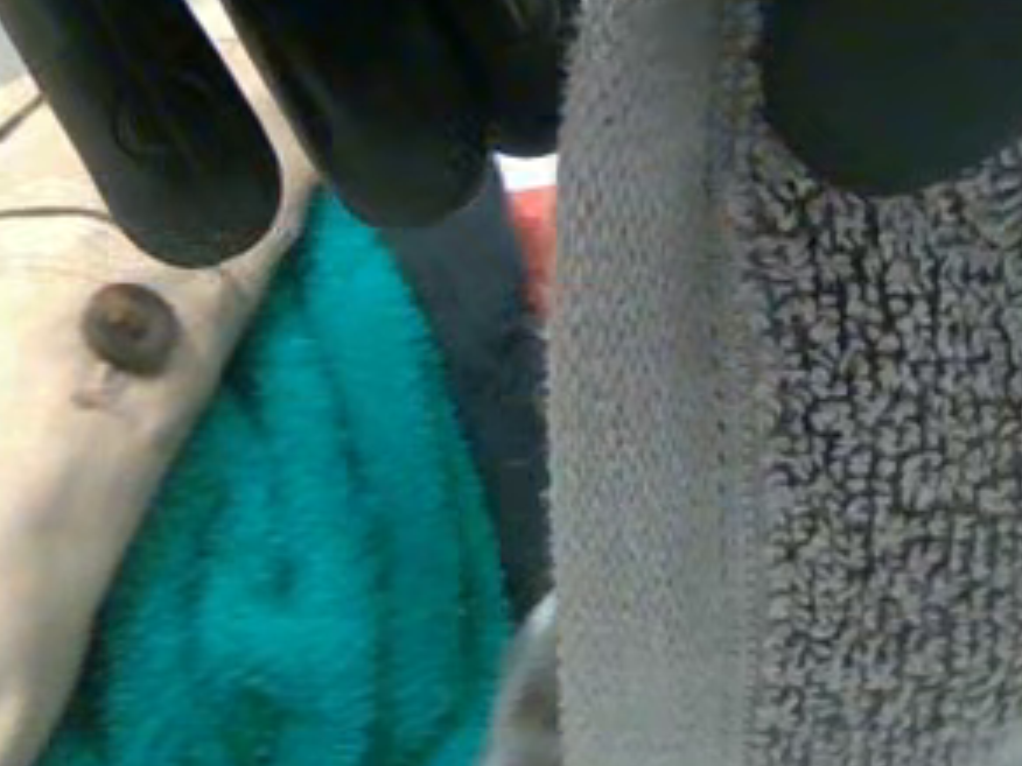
The segment joining the teal cloth @ (260,687) and the button @ (131,327) has a length of 6 centimeters.
